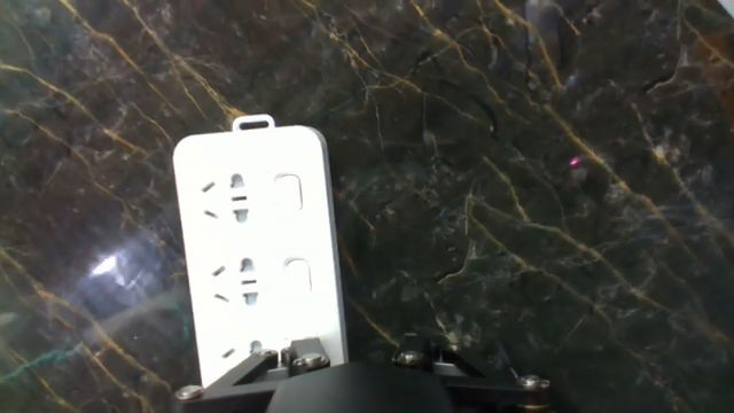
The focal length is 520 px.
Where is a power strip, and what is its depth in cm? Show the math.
Location: (254, 181)
Opposite edges: (186, 256), (335, 237)
Apparent size = sqrt((335 - 186)**2 + (256 - 237)**2) = 150 px
Real size ~ 7.2 cm
Distance from the camera = focal length * real size / apparent size = 520 * 7.2 / 150 = 25.0 cm
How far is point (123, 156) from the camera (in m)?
0.276
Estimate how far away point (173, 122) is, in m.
0.273
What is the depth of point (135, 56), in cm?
27.0
